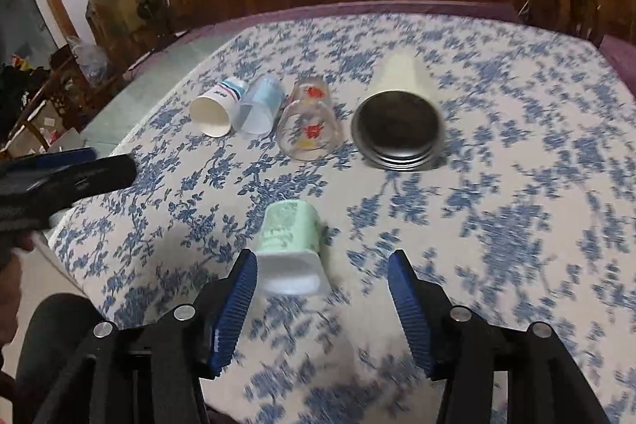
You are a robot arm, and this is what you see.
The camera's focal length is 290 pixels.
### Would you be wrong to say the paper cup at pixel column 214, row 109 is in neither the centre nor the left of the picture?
yes

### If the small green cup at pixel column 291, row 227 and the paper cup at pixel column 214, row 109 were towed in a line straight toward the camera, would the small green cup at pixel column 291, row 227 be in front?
yes

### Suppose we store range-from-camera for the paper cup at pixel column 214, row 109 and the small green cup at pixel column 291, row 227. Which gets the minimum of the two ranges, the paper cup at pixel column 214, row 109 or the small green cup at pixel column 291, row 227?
the small green cup

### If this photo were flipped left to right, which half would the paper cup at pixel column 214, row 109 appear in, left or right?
right

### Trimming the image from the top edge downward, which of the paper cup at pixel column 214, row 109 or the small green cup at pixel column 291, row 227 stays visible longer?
the small green cup

